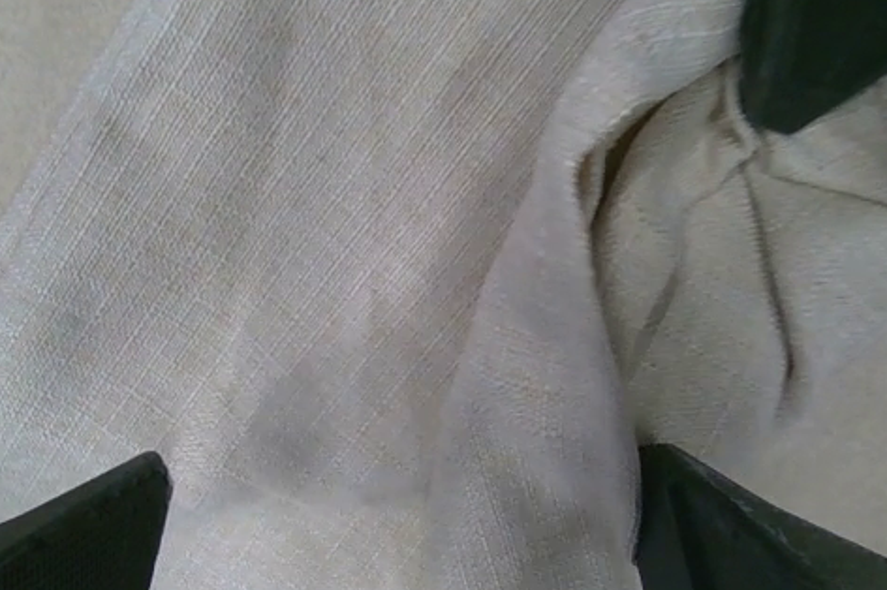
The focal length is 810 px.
### How much left-right adjustment before the fingers are lined up with the cloth at pixel [320, 290] in mm? Tell me briefly.
Just about 20 mm to the left.

### How far in front of the end effector tip, along its axis, is the cloth at pixel [320, 290] in mm? Tell me briefly.
The cloth at pixel [320, 290]: 40 mm.

